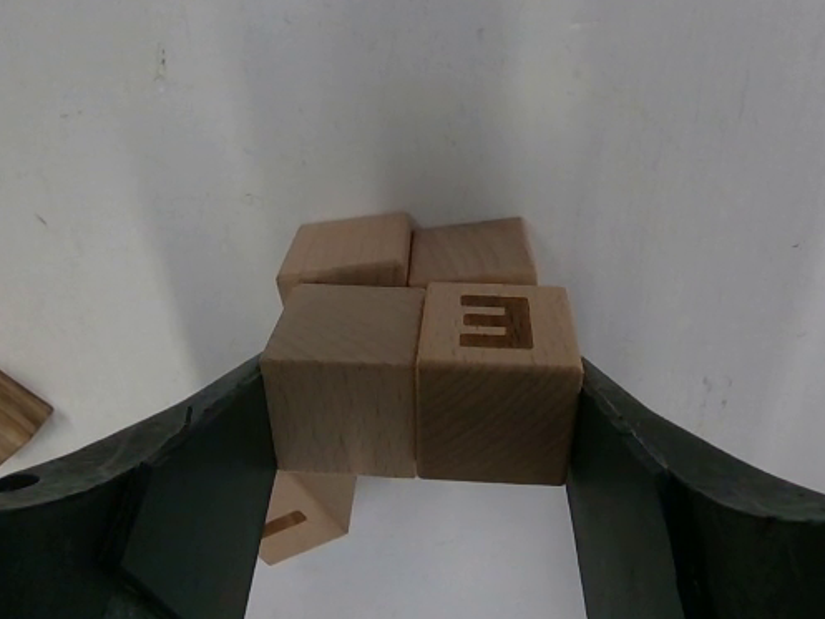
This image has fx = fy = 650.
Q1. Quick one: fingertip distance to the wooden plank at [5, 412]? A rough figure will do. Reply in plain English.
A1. Straight-line range from the fingertips to the wooden plank at [5, 412]: 13 cm.

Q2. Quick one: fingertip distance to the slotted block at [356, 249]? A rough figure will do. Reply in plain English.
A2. Straight-line range from the fingertips to the slotted block at [356, 249]: 3 cm.

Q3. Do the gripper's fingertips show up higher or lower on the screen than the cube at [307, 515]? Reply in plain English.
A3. The gripper's fingertips are higher in the picture.

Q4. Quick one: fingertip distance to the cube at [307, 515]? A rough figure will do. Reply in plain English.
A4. Straight-line range from the fingertips to the cube at [307, 515]: 7 cm.

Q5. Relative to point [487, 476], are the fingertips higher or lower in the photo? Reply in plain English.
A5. The fingertips are higher in the photo.

